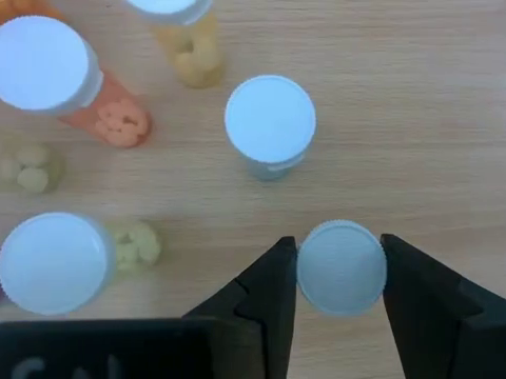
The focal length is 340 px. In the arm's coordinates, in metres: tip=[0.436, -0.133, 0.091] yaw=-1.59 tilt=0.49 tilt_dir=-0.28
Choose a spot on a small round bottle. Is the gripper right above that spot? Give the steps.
Small round bottle: pixel (341, 266)
Going straight down, the gripper lands at: (336, 252)
Offset right in the picture ≈ -0.003 m
Offset up in the picture ≈ -0.003 m
Picture right, in the arm's axes = (cos(yaw), sin(yaw)) = (cos(-1.59), sin(-1.59)) = (-0.019, -1.000)
Picture up, in the arm's axes = (-sin(yaw), cos(yaw)) = (1.000, -0.019)
Move = offset right × picture right + offset up × picture up = -0.003 × (-0.019, -1.000) + (-0.003) × (1.000, -0.019) = (-0.003, 0.003) m
Goal = tip + move = (0.436, -0.133) + (-0.003, 0.003) = (0.433, -0.130) m
Length of the move = √((-0.003)² + 0.003²) = 0.004 m
Lined up (within 0.02 m)? 0.004 < 0.02, so yes
